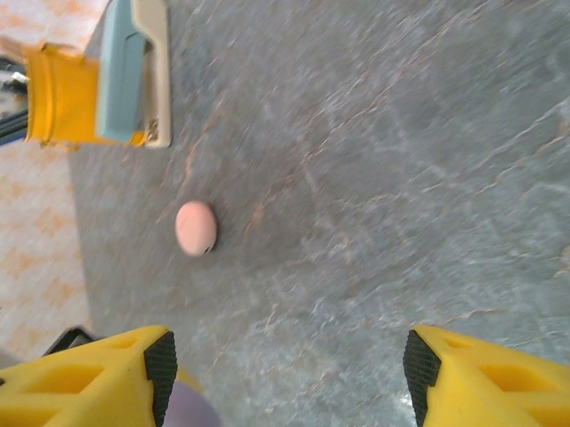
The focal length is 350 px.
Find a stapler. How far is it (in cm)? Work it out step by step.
Pixel: (135, 61)
Edges: (99, 73), (168, 73)
Apparent span = 168 − 99 = 69 px
Physical span ≈ 6.4 cm
Distance from the camera = focal length × physical span / apparent span = 350 × 6.4 / 69 = 32.5 cm
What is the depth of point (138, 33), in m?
0.335
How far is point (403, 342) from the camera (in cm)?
19.1
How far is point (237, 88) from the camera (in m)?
0.281
